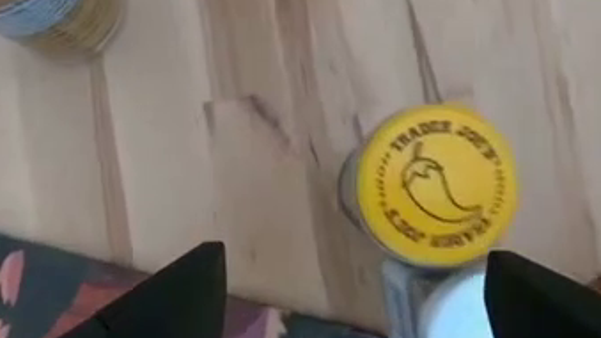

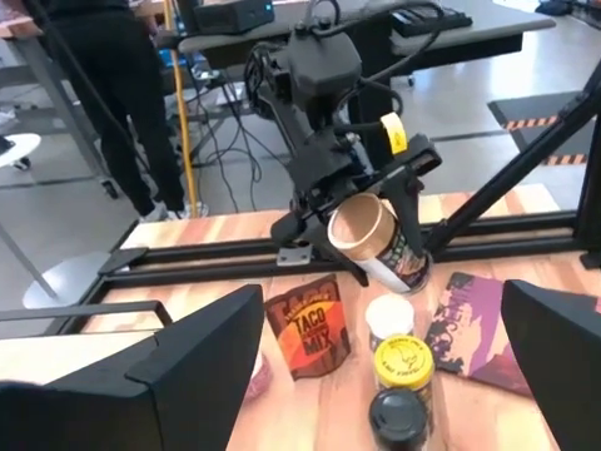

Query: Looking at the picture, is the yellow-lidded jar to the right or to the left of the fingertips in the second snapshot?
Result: right
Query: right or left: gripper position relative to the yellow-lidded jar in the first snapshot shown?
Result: left
